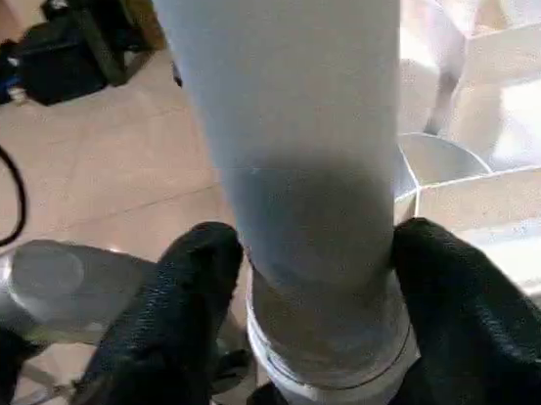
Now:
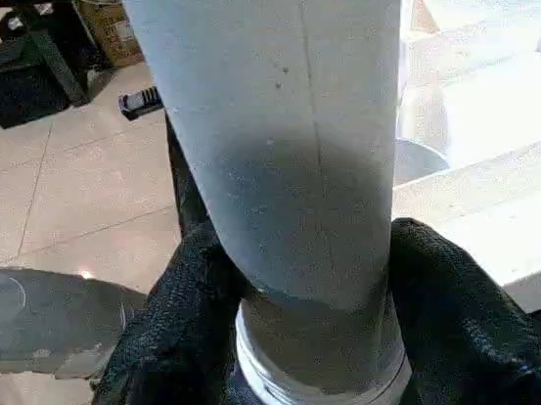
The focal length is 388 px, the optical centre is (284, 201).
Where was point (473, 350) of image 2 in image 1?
on the gripper
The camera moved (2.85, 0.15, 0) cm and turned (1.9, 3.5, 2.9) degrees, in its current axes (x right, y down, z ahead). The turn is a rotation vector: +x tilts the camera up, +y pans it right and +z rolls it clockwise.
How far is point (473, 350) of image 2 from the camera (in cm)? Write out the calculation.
Same point in image 1: it moves with the camera, so can't triangulate
Estimated depth ≈ 6.6 cm
